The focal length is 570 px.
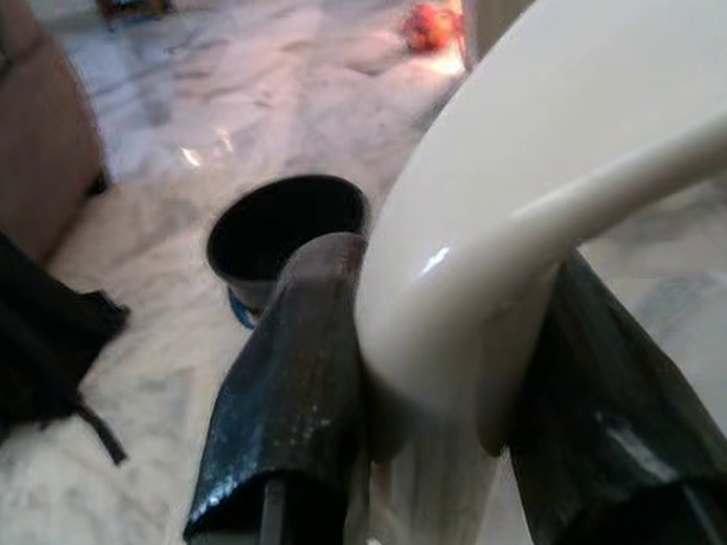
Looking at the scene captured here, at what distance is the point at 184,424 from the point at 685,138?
41.49 inches

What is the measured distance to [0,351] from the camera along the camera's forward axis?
39.32 inches

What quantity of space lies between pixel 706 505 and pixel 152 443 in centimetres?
104.6

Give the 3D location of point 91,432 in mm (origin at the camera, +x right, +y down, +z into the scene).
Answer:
(-506, 297, 1040)

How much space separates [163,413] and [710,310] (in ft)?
3.169

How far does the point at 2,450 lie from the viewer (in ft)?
3.457

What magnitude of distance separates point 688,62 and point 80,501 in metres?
1.105

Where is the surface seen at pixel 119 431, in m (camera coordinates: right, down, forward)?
(-0.448, 0.290, 1.028)

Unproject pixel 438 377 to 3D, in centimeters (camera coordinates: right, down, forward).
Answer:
(0.8, 1.1, 6.1)

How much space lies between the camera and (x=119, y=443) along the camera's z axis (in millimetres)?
1011

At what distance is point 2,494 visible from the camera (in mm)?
989

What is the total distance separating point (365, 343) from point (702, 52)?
0.158 ft

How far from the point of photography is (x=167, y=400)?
3.459ft

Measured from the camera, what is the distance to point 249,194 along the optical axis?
3.280ft

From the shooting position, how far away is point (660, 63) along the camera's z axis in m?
0.064

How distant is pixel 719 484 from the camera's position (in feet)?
0.268

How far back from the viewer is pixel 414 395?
63 millimetres
